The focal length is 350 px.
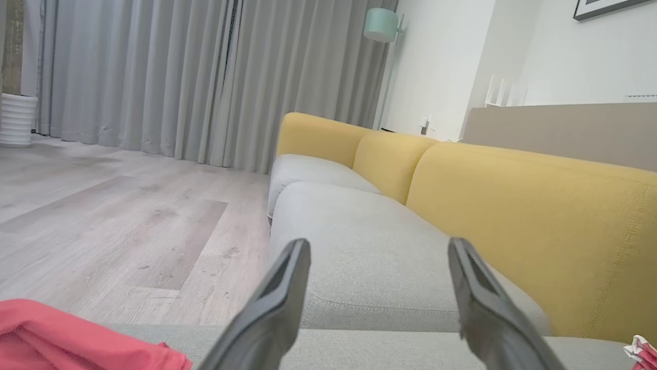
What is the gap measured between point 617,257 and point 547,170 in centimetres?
31.4

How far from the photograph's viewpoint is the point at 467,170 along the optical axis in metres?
1.220

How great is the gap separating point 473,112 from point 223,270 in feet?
4.768

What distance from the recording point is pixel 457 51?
2115 millimetres

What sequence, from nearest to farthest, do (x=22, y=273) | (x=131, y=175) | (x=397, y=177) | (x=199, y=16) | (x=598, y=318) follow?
(x=598, y=318) < (x=22, y=273) < (x=397, y=177) < (x=131, y=175) < (x=199, y=16)

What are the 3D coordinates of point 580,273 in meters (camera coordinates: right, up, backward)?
(0.539, -0.187, -0.668)

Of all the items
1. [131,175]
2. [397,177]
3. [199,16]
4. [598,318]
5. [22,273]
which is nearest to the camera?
[598,318]

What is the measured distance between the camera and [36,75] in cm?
322.3

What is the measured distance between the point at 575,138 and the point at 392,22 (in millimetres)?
2253

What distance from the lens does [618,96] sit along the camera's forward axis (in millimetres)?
1256

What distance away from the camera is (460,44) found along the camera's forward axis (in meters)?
2.096

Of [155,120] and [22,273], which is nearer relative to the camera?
[22,273]

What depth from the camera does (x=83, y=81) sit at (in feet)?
10.812

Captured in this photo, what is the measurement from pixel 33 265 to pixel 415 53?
265.7cm

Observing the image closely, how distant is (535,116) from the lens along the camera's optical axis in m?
1.346

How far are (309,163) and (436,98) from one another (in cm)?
92.7

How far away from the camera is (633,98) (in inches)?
44.38

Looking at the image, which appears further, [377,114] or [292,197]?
[377,114]

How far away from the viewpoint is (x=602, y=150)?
3.318 feet

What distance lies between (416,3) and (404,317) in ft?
10.096

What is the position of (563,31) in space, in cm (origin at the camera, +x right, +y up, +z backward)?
(114.1, 75.4, -162.4)

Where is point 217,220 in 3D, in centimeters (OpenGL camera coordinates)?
(-57.8, -19.0, -192.7)

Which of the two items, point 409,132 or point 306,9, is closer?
point 409,132
